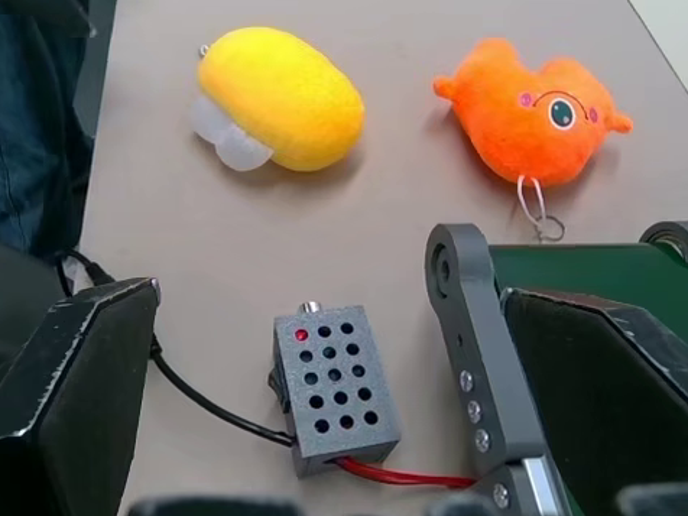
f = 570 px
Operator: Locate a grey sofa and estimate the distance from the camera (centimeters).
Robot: Not in frame
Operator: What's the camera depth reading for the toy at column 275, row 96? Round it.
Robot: 29 centimeters
